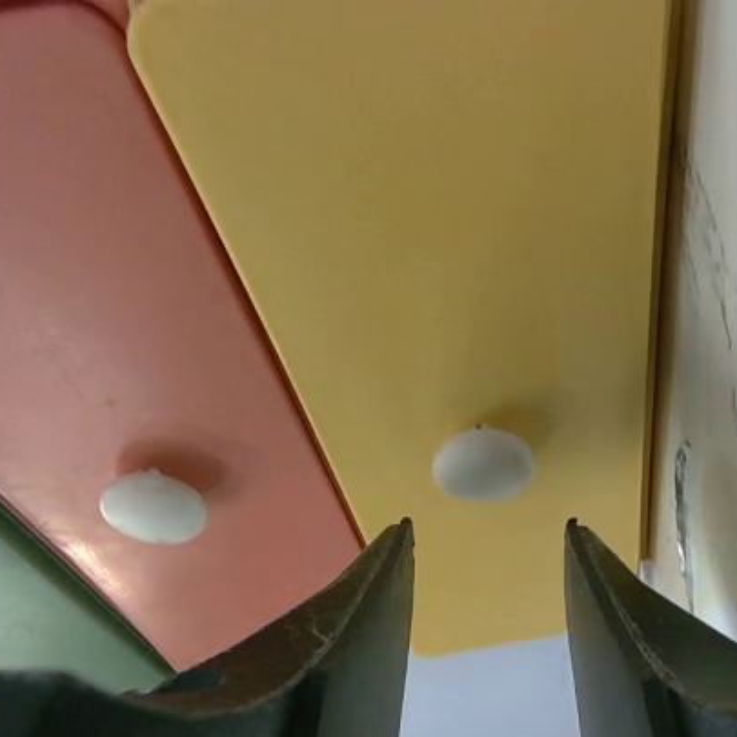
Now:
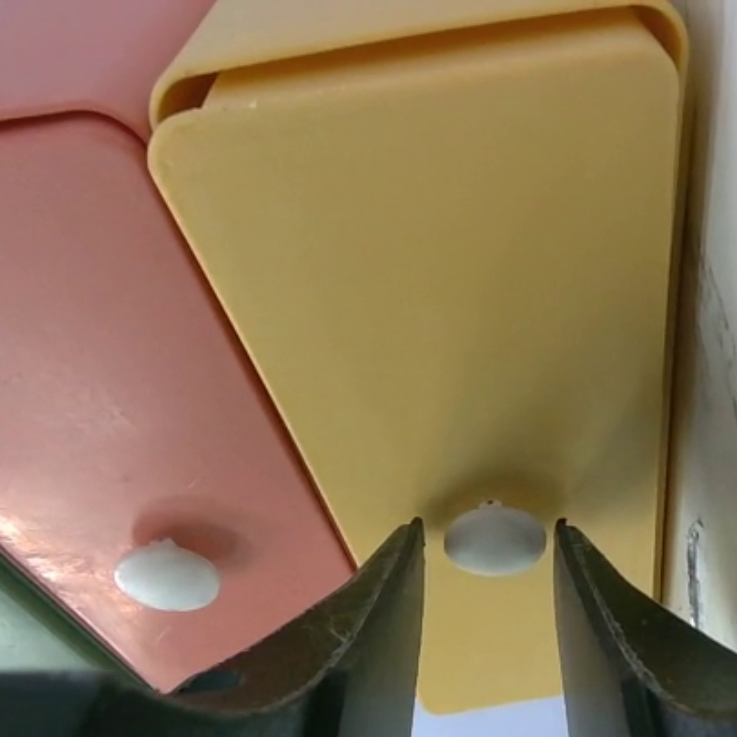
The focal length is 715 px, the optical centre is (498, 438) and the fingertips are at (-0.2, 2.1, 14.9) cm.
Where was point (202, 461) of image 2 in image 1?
[187, 383]
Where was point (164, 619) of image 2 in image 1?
[151, 553]
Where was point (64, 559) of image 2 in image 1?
[47, 491]
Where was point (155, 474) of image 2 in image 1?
[139, 397]
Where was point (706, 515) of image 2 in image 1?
[694, 435]
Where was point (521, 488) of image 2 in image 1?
[511, 411]
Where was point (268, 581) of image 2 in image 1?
[256, 513]
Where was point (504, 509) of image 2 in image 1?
[492, 432]
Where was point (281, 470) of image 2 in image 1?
[268, 393]
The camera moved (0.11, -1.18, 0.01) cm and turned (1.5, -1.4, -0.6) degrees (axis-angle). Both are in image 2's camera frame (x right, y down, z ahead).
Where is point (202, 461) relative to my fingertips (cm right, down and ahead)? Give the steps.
Same point in image 1: (187, 383)
Lens distortion: small
Corrected for the turn = (187, 383) rotated by (-1.5, 1.4, 0.6) degrees = (209, 399)
Parallax in y = 399 - 461 = -62 px
Pixels from centre = 399 - 438 = -39 px
Depth = (focal length × move down - pixels from centre × move ahead) / parallax = (715 × (-1.18) - (-39) × 0.01) / (-62) = (-843.7 - (-0.39)) / (-62) = -843.31 / (-62) = 13.6 cm
Right of the camera = (x - centre x) × depth / focal length = (202 - 498) × 13.6 / 715 = -5.6 cm
Down from the camera = (y - centre y) × depth / focal length = (461 - 438) × 13.6 / 715 = 0.4 cm
Offset = (right, down, depth) - fingertips = (-5.6, 0.4, 13.6) - (-0.2, 2.1, 14.9) = (-5.4, -1.7, -1.3) cm
Between the fingers? no
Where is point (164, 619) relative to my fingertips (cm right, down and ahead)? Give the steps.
Same point in image 1: (151, 553)
Lens distortion: small
Corrected for the turn = (151, 553) rotated by (-1.5, 1.4, 0.6) degrees = (170, 567)
Parallax in y = 567 - 619 = -52 px
Pixels from centre = 567 - 438 = 129 px
Depth = (focal length × move down - pixels from centre × move ahead) / parallax = (715 × (-1.18) - 129 × 0.01) / (-52) = (-843.7 - 1.29) / (-52) = -844.99 / (-52) = 16.2 cm
Right of the camera = (x - centre x) × depth / focal length = (164 - 498) × 16.2 / 715 = -7.6 cm
Down from the camera = (y - centre y) × depth / focal length = (619 - 438) × 16.2 / 715 = 4.1 cm
Offset = (right, down, depth) - fingertips = (-7.6, 4.1, 16.2) - (-0.2, 2.1, 14.9) = (-7.4, 2.0, 1.3) cm
Between the fingers? no
